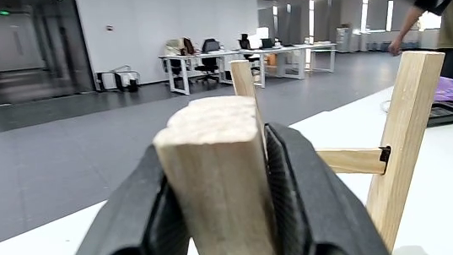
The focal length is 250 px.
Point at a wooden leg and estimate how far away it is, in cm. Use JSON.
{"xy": [213, 161], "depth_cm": 6.3}
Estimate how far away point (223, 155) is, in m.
0.06
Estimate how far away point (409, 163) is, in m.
0.20
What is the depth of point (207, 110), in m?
0.08
